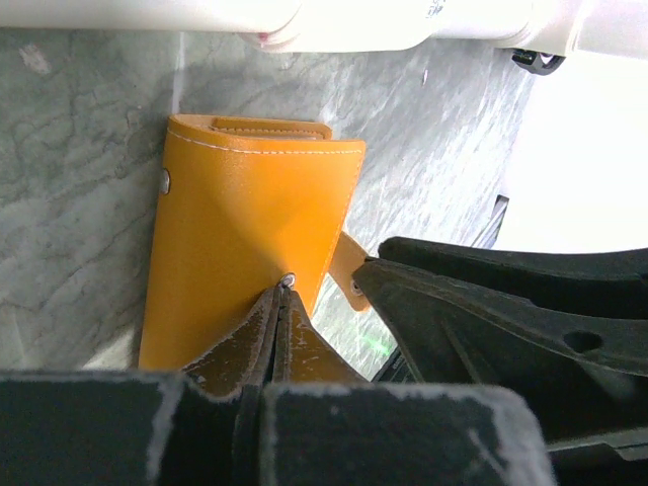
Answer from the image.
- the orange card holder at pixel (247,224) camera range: 121 millimetres
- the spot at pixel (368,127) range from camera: 199 millimetres
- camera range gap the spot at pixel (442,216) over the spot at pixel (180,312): 246 millimetres
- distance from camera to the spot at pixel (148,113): 104 millimetres
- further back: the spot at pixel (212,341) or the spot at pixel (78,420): the spot at pixel (212,341)
